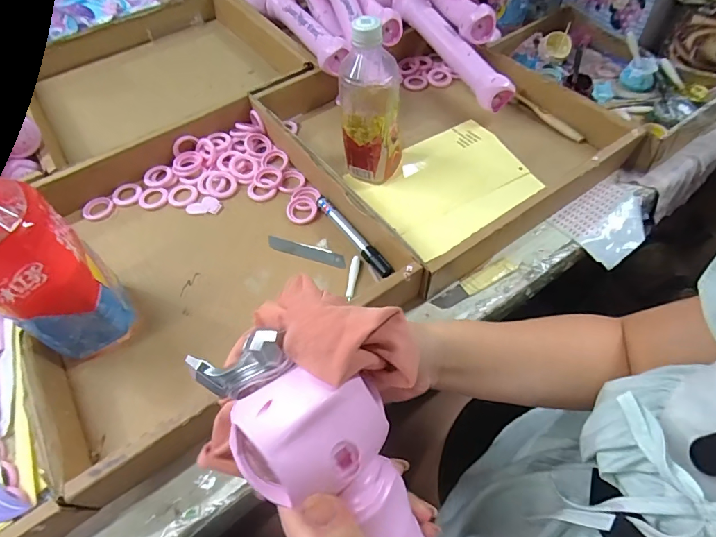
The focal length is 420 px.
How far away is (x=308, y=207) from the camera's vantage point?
1.708ft

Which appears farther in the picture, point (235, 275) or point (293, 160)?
point (293, 160)

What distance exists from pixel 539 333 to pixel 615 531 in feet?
0.495

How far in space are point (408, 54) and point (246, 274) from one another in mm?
467

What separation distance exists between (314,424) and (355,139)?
374 millimetres

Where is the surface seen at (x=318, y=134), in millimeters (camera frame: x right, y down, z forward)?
(-57, -196, 614)

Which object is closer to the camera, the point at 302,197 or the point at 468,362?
the point at 468,362

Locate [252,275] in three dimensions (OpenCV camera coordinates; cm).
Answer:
(-12.0, 0.7, 47.5)

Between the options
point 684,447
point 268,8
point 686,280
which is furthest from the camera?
point 686,280

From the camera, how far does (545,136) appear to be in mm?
581

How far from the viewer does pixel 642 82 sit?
619 mm

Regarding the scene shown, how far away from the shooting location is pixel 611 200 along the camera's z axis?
1.686 feet

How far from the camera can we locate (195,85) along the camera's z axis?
2.319 feet

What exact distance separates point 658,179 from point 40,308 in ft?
2.248

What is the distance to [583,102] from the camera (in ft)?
1.817

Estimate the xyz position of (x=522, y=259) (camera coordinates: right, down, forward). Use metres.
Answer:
(0.185, -0.011, 0.473)

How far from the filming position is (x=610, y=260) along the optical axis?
1.571 ft

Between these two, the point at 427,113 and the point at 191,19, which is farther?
the point at 191,19

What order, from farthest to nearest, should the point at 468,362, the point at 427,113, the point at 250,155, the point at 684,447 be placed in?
the point at 427,113 → the point at 250,155 → the point at 468,362 → the point at 684,447

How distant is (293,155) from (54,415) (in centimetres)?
37.9

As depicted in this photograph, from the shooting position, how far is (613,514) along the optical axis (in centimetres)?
23.2

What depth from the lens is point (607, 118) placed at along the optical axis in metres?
0.542

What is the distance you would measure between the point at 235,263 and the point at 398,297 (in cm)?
20.0
